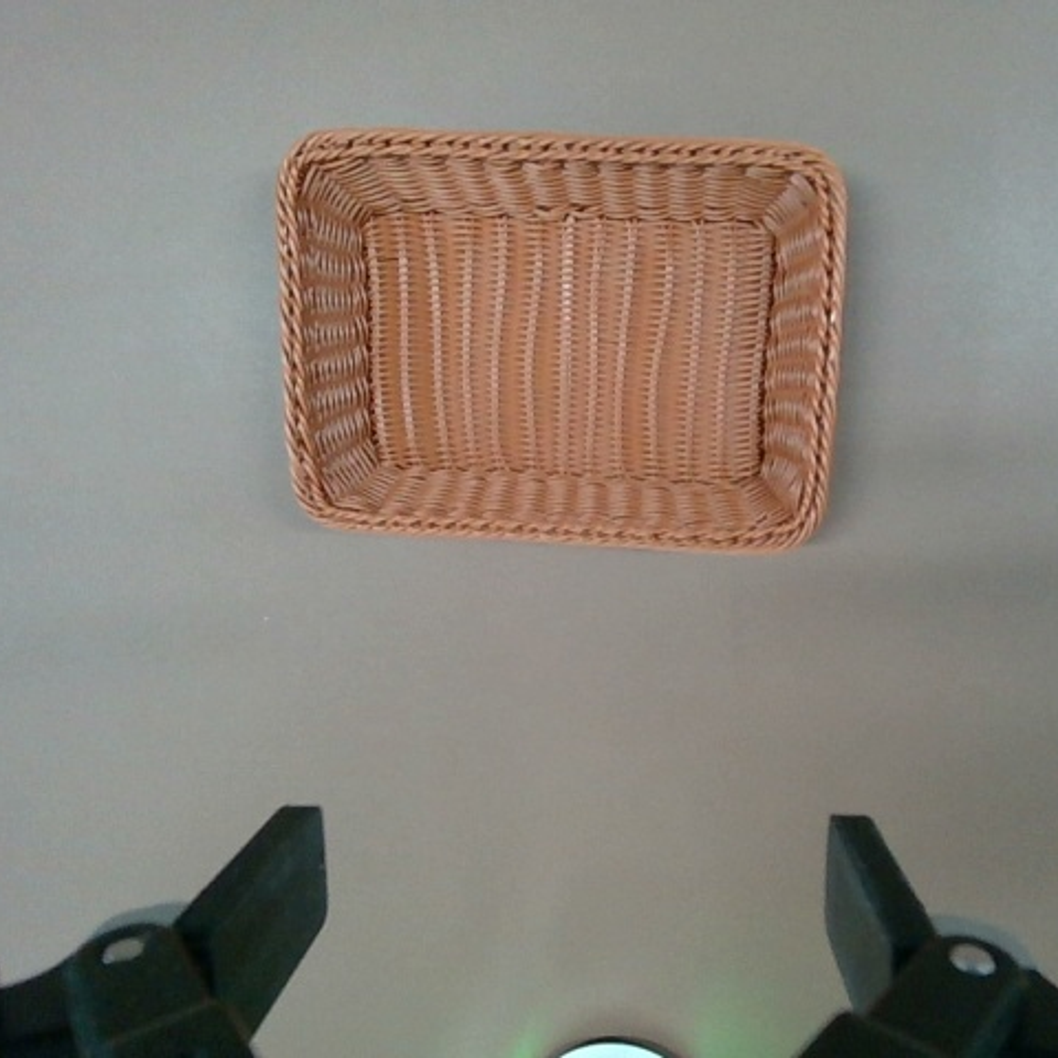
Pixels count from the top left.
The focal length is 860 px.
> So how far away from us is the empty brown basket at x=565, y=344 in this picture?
The depth is 58.3cm.
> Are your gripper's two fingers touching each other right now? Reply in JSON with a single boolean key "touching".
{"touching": false}
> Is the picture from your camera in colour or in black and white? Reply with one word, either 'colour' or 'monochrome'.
colour
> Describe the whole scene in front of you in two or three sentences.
A rectangular, orange-brown woven basket with nothing in it sits on a plain greyish surface. My two dark gripper fingers reach in from the lower left and lower right, spread apart. At the bottom edge between them, part of a bright, rounded object with a dark rim is visible, with a faint green glow on either side.
